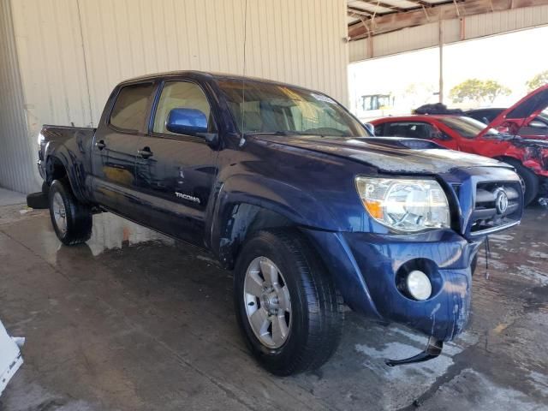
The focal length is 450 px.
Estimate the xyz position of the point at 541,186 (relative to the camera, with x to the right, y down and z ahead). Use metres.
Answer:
(3.98, -0.29, 6.75)

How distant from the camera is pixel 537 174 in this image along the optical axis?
6.51m

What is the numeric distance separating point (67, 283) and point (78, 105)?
5.29m

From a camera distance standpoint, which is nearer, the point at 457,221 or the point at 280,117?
the point at 457,221

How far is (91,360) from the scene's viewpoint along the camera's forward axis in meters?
2.79

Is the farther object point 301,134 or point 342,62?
point 342,62

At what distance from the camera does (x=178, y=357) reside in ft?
9.25

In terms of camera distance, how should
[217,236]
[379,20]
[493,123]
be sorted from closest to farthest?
[217,236] < [493,123] < [379,20]

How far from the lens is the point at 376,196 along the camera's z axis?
220 centimetres

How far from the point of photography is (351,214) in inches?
86.3

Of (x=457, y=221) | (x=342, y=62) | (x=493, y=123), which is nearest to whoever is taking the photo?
(x=457, y=221)

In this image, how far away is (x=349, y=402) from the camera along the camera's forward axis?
7.72 ft

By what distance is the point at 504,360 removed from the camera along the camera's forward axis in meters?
2.74

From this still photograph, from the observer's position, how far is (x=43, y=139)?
5.43 m

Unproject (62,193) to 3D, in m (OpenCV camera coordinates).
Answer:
(-2.36, -0.13, 5.07)

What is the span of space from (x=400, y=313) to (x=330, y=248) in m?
0.45

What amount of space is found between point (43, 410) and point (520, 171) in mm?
6682

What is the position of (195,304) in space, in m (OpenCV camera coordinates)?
(-0.63, 0.79, 3.63)

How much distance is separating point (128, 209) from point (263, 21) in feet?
26.5

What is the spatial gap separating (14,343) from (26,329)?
3.21 ft

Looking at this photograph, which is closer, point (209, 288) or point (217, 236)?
point (217, 236)

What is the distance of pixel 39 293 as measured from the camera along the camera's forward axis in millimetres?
3885

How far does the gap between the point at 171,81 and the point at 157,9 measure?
20.5 ft
